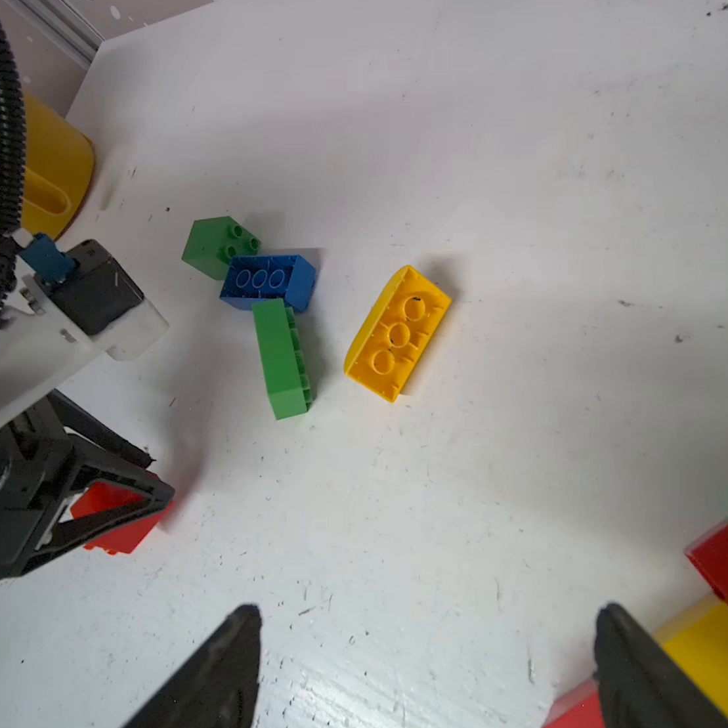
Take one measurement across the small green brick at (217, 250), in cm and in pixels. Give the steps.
Real size ≈ 4.4 cm
Edge pixels: (203, 272), (235, 222)
Apparent size = sqrt((235 - 203)^2 + (272 - 222)^2) = 59 px
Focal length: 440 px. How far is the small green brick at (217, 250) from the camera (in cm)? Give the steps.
Depth = focal length * real size / apparent size = 440 * 4.4 / 59 = 32.8 cm
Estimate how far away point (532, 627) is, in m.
0.20
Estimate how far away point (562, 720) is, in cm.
15.5
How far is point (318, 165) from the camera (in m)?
0.35
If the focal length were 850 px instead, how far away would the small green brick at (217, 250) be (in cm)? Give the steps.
Depth = focal length * real size / apparent size = 850 * 4.4 / 59 = 63.4 cm
